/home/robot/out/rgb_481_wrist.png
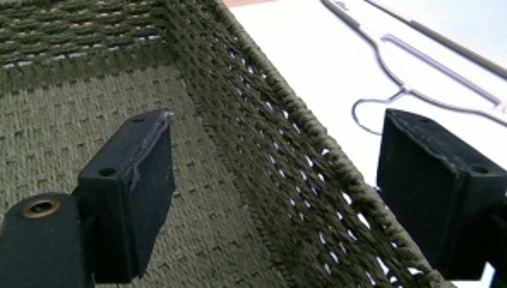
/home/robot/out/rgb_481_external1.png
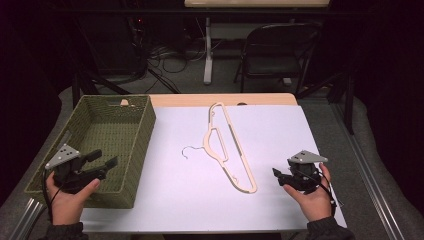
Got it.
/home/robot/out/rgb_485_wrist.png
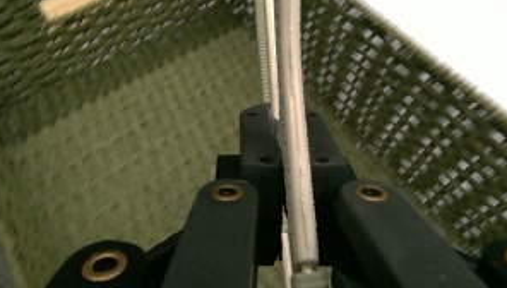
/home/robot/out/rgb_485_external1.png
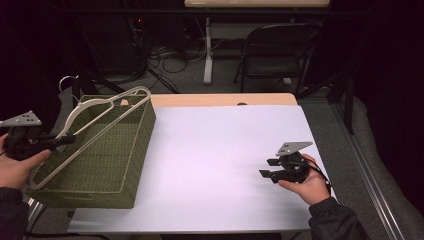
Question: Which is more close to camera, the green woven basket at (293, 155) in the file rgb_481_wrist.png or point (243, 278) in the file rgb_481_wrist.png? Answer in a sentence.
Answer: The green woven basket at (293, 155) in the file rgb_481_wrist.png sits closer.

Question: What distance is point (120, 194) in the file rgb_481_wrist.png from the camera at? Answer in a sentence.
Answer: I'd say 0.075 m.

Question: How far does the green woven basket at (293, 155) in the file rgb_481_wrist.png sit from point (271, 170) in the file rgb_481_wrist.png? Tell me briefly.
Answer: Close to 0.032 m.

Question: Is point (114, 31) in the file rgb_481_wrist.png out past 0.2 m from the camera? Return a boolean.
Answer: True

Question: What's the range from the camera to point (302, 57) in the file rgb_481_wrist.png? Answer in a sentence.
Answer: Its depth is about 0.409 m.

